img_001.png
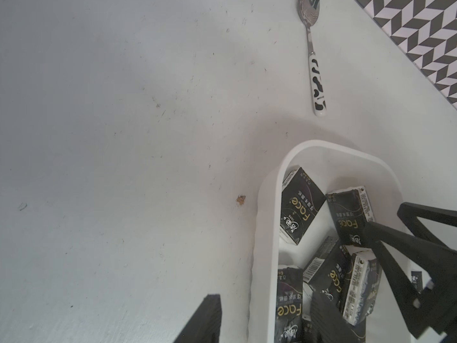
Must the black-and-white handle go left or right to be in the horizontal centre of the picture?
left
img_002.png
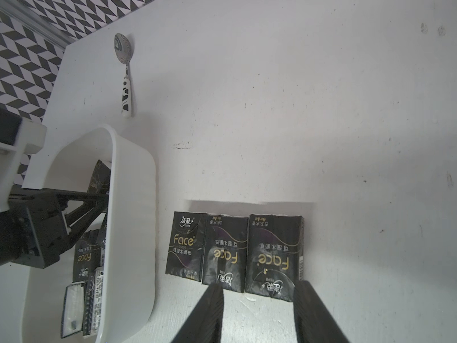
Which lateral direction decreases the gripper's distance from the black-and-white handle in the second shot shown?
left
